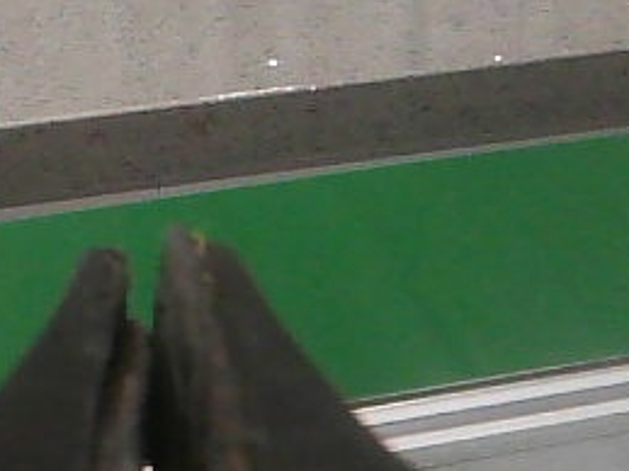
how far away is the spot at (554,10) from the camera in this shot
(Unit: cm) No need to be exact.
65 cm from the camera.

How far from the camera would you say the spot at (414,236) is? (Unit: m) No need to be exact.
It's 0.50 m away.

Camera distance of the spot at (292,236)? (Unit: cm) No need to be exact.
The camera is 50 cm from the spot at (292,236).

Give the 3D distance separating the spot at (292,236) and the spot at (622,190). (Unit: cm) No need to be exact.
About 14 cm apart.

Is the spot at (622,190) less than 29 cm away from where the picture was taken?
No.

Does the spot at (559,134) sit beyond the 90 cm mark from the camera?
No.

